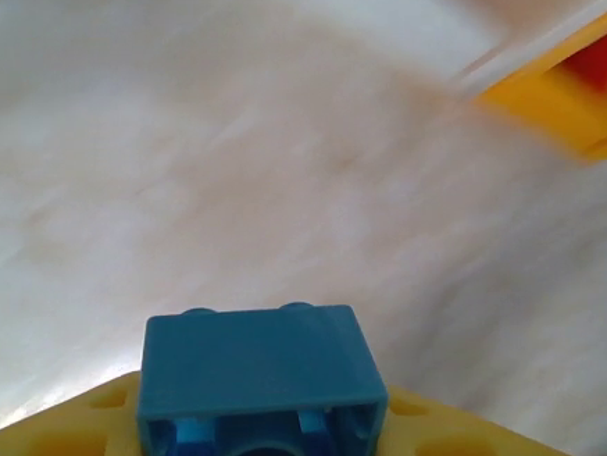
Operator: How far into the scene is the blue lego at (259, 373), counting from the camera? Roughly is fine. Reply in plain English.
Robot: Maybe 3 inches.
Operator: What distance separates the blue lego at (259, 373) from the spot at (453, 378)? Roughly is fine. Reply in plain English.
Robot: approx 12 inches
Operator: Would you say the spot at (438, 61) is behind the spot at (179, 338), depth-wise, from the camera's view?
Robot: yes
